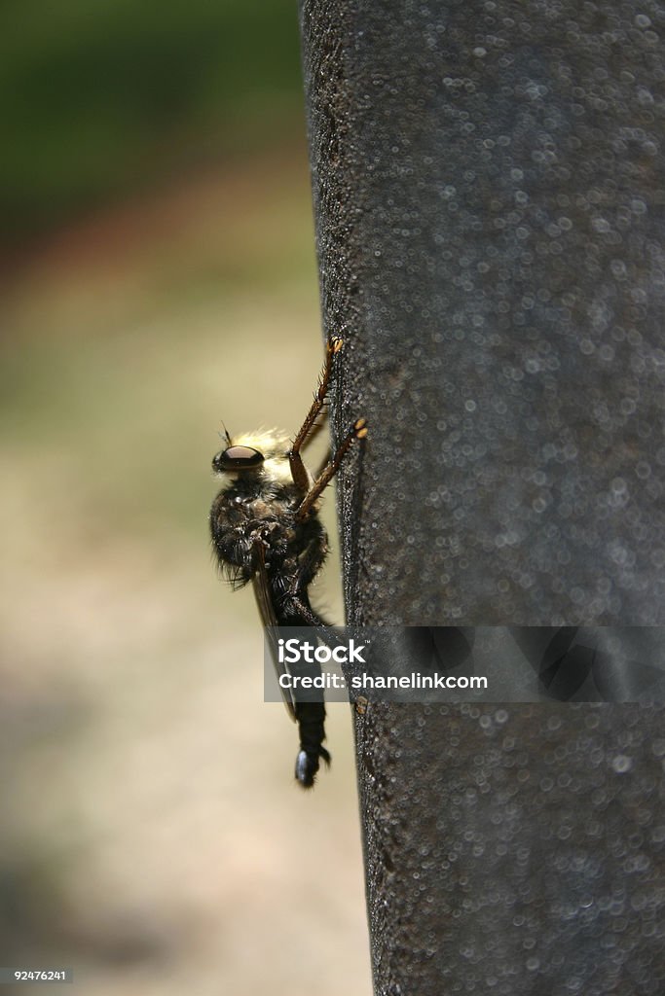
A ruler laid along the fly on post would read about 27 mm.
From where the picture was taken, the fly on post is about 95 mm away.
